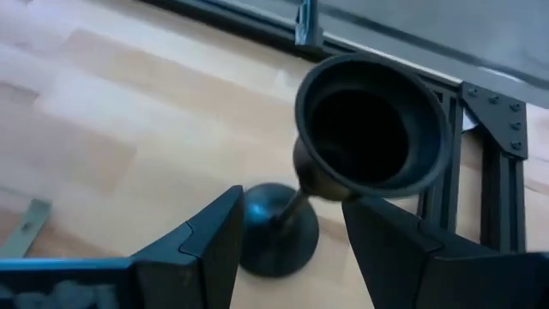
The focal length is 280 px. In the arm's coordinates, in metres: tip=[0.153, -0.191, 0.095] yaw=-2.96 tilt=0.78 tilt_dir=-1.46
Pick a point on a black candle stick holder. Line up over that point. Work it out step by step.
Black candle stick holder: pixel (357, 128)
Spot straight below the gripper: (280, 235)
Error right in the picture ≈ 0.009 m
Error up in the picture ≈ 0.009 m
Picture right, in the arm's axes = (cos(yaw), sin(yaw)) = (cos(-2.96), sin(-2.96)) = (-0.984, -0.181)
Picture up, in the arm's axes = (-sin(yaw), cos(yaw)) = (0.181, -0.984)
Move = error right × picture right + error up × picture up = 0.009 × (-0.984, -0.181) + 0.009 × (0.181, -0.984) = (-0.007, -0.010) m
New position = tip + move = (0.153, -0.191) + (-0.007, -0.010) = (0.146, -0.201) m
Length of the move = √((-0.007)² + (-0.010)²) = 0.012 m
Already lined up (within 0.02 m)? 0.012 < 0.02, so yes
